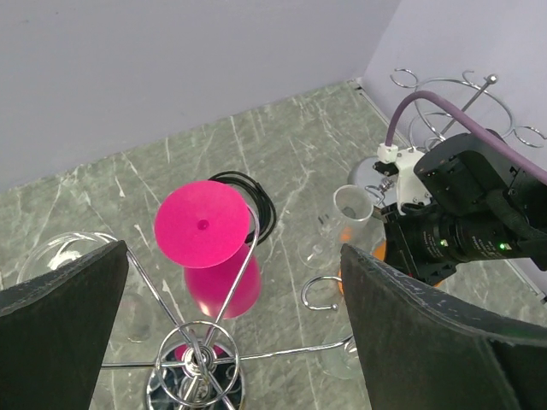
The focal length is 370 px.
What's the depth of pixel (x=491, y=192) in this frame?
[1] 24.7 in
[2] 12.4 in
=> [2] 12.4 in
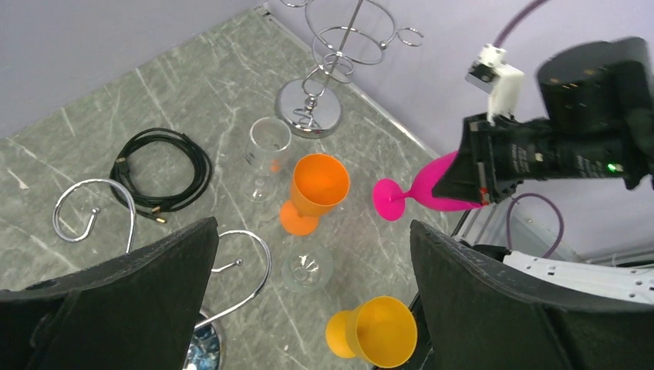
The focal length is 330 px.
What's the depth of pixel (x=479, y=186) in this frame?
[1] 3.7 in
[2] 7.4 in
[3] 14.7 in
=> [3] 14.7 in
